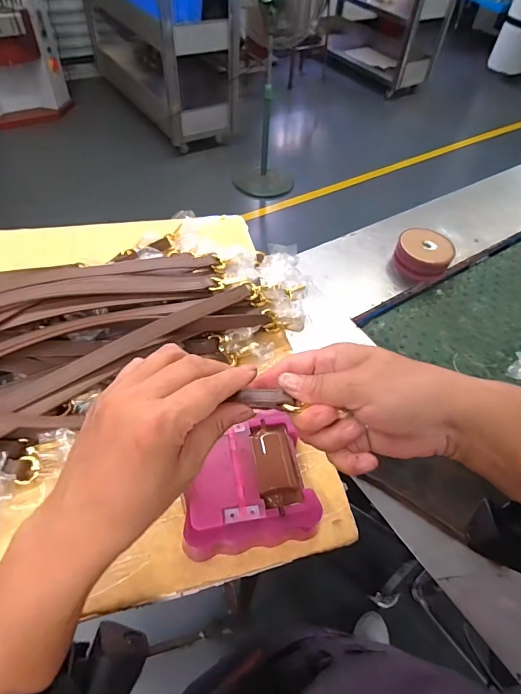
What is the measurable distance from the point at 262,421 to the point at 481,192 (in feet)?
3.32

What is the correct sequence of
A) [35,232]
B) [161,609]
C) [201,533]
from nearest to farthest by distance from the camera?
[201,533] → [35,232] → [161,609]

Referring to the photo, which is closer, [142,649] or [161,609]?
[142,649]

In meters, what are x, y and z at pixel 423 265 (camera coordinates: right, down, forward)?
(0.345, -0.172, 0.855)

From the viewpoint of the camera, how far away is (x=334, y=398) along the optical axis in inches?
10.24

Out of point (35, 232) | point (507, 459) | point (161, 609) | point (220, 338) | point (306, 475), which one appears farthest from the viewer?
point (161, 609)

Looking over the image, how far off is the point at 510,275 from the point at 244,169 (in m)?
2.12

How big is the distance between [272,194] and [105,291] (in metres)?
2.34

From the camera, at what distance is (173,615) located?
115.4 cm

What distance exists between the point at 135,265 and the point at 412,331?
1.880 feet

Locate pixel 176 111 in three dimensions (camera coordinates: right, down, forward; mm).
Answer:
(-500, -1412, 2464)

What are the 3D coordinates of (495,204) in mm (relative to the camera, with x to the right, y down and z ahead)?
(621, -377, 1059)

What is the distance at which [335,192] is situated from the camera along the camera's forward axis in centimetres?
260.2

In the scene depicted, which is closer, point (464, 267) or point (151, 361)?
point (151, 361)

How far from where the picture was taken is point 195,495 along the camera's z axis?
1.066 ft

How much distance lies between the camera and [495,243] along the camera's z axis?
98.8 centimetres

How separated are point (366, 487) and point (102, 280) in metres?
0.45

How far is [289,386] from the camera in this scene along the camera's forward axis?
0.28 meters

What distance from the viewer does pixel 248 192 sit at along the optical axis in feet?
8.44

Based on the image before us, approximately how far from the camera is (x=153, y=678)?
1118mm

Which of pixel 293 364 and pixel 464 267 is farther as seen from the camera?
pixel 464 267

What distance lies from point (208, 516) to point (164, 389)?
5.09 inches

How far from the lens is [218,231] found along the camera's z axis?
0.59m
